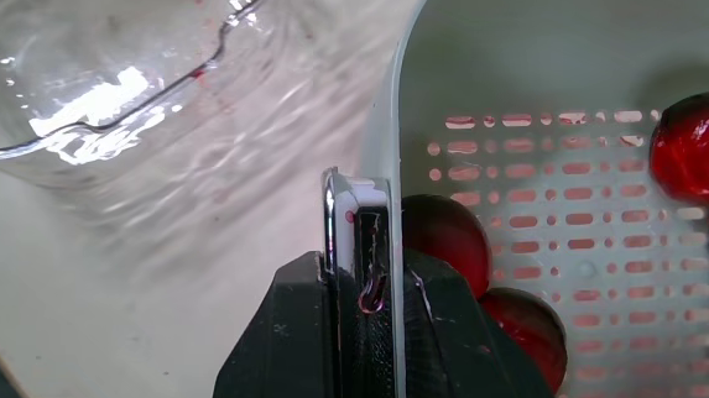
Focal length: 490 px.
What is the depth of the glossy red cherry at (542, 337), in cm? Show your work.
Actual size ≈ 2.5 cm
Edge pixels: (501, 288), (566, 366)
Size in the image = sqrt((566 - 501)^2 + (366 - 288)^2) = 102 px
Depth = focal length * actual size / size in the image = 490 * 2.5 / 102 = 12.0 cm
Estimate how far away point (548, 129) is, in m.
0.14
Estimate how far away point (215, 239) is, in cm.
21.3
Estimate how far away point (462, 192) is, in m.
0.14
